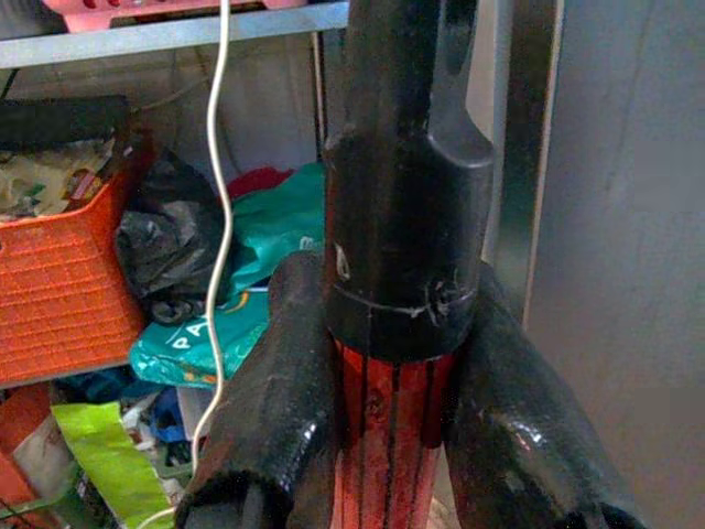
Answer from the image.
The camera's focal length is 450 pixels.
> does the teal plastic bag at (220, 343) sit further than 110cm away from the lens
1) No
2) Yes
1
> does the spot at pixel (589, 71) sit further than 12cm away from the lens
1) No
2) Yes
2
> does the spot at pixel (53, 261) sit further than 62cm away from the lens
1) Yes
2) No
2
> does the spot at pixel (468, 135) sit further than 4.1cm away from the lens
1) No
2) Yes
2
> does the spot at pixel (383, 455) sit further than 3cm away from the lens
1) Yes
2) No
1
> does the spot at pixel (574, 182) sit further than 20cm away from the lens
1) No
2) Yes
2
